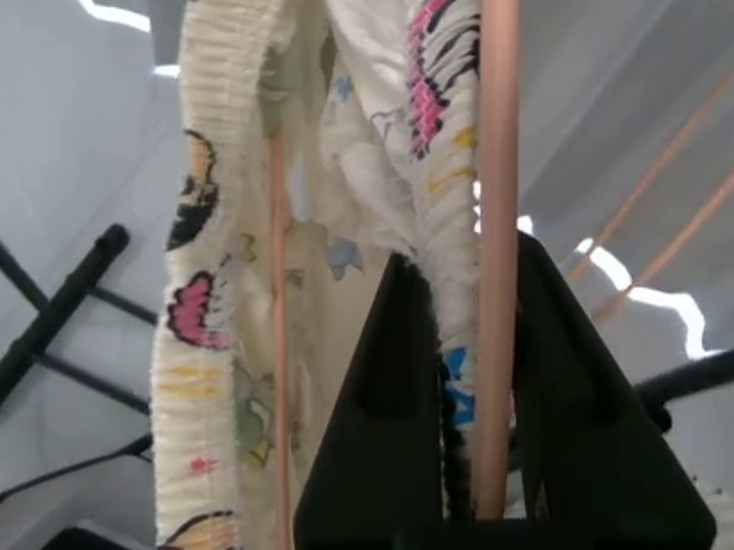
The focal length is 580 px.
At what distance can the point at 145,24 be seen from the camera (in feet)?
4.395

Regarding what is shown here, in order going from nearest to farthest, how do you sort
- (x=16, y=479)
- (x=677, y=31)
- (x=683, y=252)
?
(x=677, y=31), (x=16, y=479), (x=683, y=252)

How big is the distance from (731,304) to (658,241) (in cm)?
25.7

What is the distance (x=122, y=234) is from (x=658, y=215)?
42.09 inches

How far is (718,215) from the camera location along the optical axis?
1.059 metres

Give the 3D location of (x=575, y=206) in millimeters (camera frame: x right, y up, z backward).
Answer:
(449, 149, -1206)

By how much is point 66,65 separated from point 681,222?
1352mm

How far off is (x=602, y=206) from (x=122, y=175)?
39.43 inches

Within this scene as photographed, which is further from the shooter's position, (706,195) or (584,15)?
(706,195)

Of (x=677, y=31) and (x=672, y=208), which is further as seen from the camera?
(x=672, y=208)

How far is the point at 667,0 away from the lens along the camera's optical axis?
0.768 m

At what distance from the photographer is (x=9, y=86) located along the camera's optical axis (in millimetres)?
1245

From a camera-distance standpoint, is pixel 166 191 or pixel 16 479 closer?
pixel 16 479

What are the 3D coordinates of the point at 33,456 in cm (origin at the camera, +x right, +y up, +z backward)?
(-55.0, -29.9, -99.8)

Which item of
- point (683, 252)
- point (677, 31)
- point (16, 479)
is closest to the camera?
point (677, 31)

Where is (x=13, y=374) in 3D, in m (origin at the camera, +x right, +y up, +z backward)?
(-0.595, -0.166, -1.019)

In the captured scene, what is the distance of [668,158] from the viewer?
99.8 centimetres

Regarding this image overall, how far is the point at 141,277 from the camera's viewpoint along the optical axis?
3.759 feet

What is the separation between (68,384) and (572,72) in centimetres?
102.3

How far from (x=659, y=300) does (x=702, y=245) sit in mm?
237

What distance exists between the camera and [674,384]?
39.6cm

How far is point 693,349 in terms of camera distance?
1.340 metres

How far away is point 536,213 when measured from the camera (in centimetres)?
128.8
